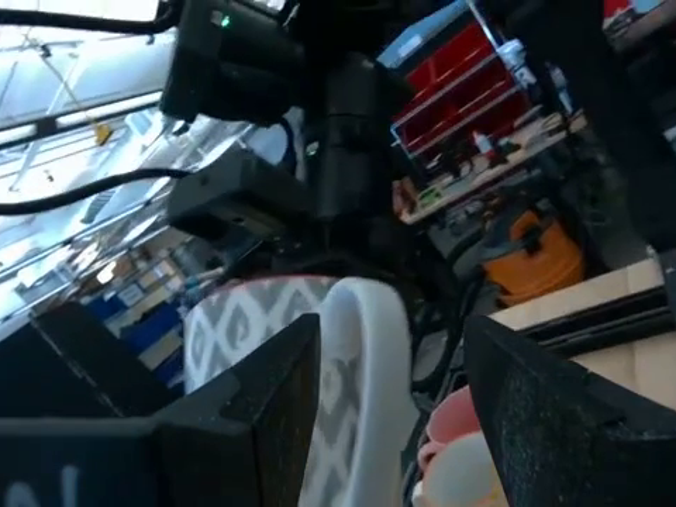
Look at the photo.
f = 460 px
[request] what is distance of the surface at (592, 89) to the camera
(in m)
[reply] Approx. 0.439 metres.
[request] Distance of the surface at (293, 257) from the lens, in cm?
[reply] Approx. 21.7 centimetres.
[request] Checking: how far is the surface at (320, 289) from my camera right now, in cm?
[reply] Approx. 16.2 centimetres.
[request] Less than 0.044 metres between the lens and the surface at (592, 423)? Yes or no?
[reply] No.
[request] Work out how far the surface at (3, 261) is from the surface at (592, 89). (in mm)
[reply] Approx. 5938 millimetres.
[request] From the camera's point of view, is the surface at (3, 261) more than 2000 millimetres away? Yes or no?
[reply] Yes.
